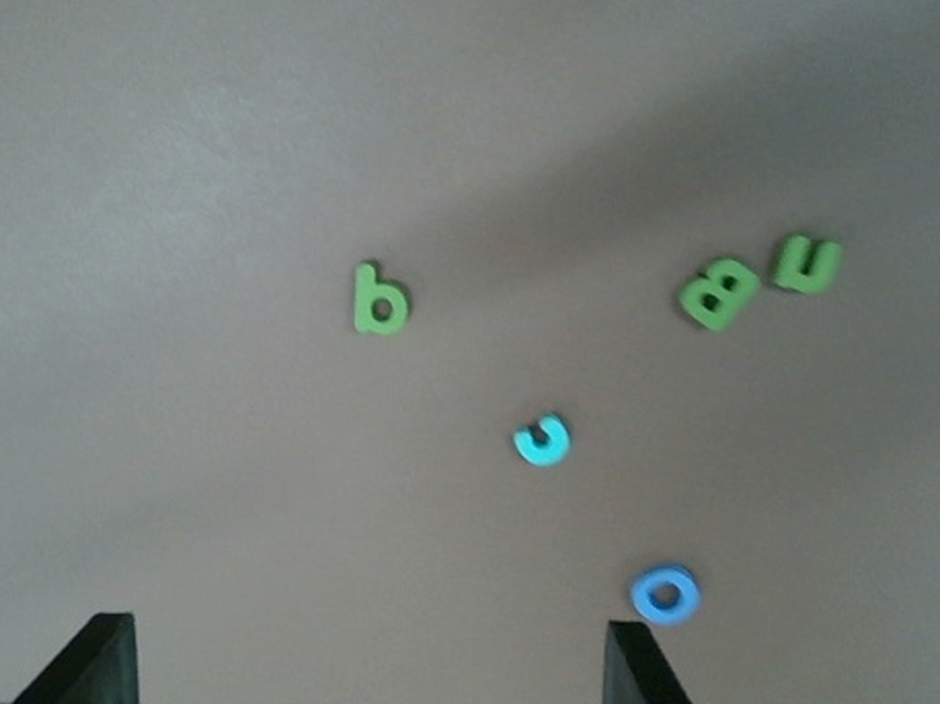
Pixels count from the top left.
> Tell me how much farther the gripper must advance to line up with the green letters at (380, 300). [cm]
22.1
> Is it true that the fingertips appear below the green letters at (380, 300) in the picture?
yes
